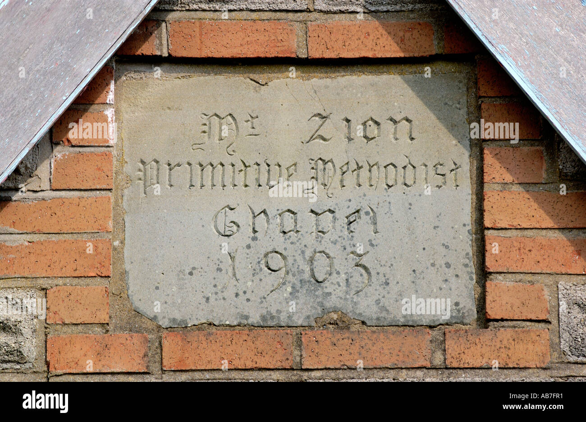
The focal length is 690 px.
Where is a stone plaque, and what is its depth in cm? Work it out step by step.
Location: (295, 199)
Edges: (122, 188), (468, 205)
Span in pixels = sqrt((468 - 122)**2 + (205 - 188)**2) = 346 px
Real span ~ 60.0 cm
Distance = focal length * real span / span in pixels = 690 * 60.0 / 346 = 119.7 cm
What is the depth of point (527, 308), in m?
1.170
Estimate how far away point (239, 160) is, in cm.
120.5
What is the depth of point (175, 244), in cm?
119.6
